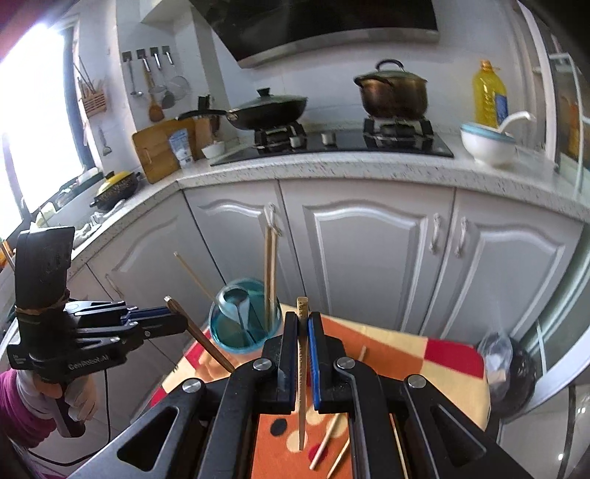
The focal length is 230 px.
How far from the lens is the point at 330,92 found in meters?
0.805

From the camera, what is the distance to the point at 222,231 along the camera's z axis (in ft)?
2.730

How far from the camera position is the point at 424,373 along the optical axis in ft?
1.014

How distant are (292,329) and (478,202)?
50.7 centimetres

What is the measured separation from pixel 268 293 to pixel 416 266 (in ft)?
1.395

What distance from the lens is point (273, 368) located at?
0.241ft

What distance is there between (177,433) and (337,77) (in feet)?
3.681

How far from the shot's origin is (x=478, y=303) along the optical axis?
0.516 metres

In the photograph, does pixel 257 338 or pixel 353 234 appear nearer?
pixel 257 338

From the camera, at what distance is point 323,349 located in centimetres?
8.5

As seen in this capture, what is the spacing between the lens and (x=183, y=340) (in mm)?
887

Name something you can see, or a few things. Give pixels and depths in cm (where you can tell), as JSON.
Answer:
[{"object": "chopstick", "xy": [301, 369]}, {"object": "orange patterned cloth", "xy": [387, 365], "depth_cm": 34.4}]

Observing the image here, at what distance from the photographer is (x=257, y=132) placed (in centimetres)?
81.5

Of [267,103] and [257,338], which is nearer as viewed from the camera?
[257,338]

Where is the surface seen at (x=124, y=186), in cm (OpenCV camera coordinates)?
(-78.0, -33.7, 76.3)

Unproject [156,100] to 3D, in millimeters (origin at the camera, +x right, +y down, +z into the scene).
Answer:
(-698, -801, 748)

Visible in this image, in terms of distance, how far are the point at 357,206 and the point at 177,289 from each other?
751 millimetres

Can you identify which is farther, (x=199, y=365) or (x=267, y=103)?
(x=267, y=103)
